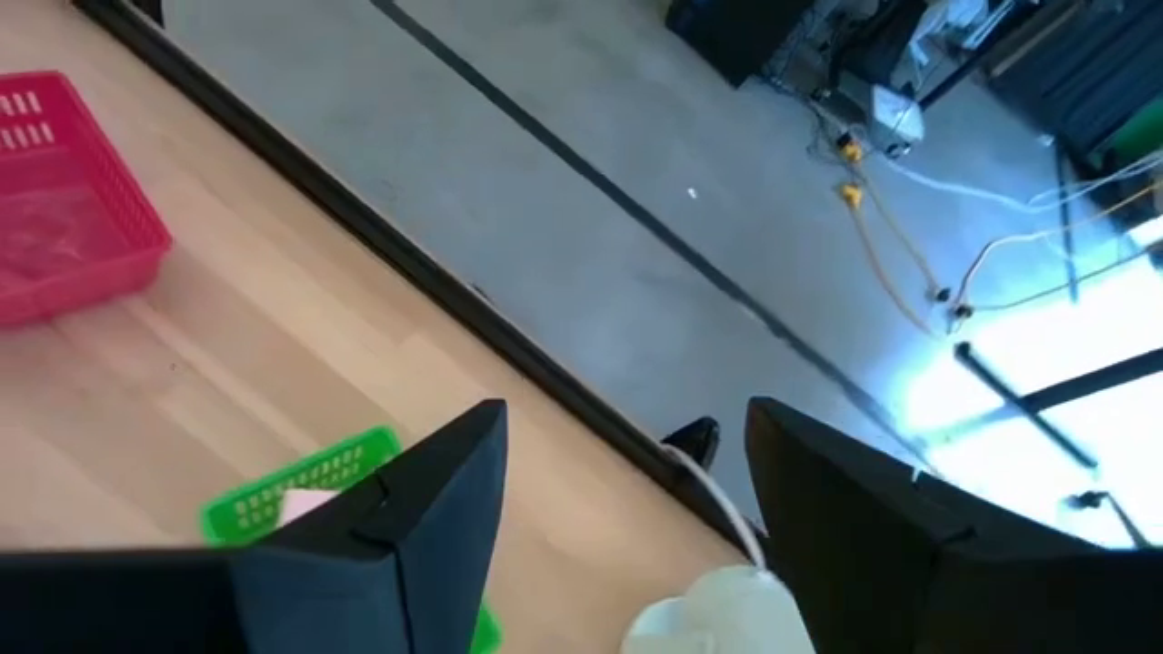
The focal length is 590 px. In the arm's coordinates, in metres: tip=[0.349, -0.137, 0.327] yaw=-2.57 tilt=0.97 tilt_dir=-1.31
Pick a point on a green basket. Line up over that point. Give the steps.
Green basket: at (240, 515)
Spot straight below the gripper: (378, 603)
Gap right in the picture ≈ -0.089 m
Gap up in the picture ≈ 0.038 m
Picture right, in the arm's axes = (cos(yaw), sin(yaw)) = (cos(-2.57), sin(-2.57)) = (-0.841, -0.541)
Picture up, in the arm's axes = (-sin(yaw), cos(yaw)) = (0.541, -0.841)
Move = gap right × picture right + gap up × picture up = -0.089 × (-0.841, -0.541) + 0.038 × (0.541, -0.841) = (0.095, 0.016) m
Goal = tip + move = (0.349, -0.137) + (0.095, 0.016) = (0.444, -0.121) m
Length of the move = √(0.095² + 0.016²) = 0.096 m
Already lined up (within 0.02 m)? 0.096 ≥ 0.02, so no
